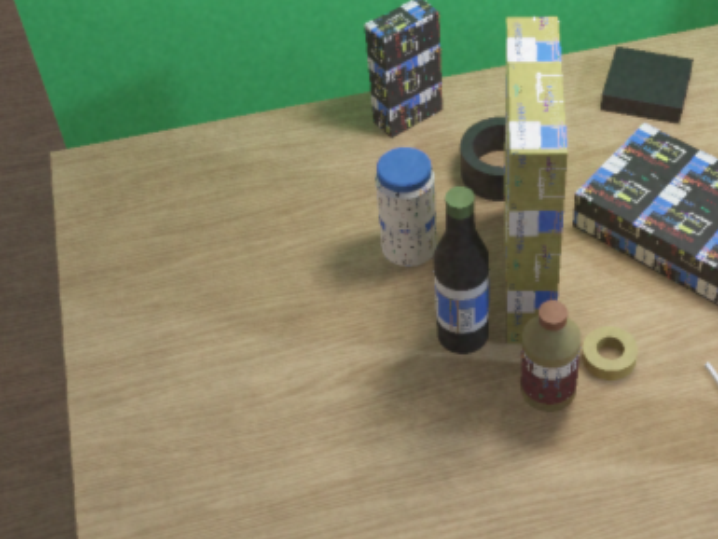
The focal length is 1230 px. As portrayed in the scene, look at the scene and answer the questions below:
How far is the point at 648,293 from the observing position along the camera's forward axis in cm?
144.1

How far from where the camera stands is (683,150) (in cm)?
150.5

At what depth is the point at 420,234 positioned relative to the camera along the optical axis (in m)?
1.45

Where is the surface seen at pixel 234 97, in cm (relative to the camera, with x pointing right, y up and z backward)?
(-19.2, 26.6, -192.6)

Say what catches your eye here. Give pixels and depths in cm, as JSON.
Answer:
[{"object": "bottle", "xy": [461, 278], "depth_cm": 130.4}]

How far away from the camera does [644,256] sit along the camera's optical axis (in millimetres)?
1457

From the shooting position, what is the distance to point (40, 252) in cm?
267.2

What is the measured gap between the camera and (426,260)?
149.1cm

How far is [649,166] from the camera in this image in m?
1.49

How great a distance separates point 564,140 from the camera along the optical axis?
118.2cm
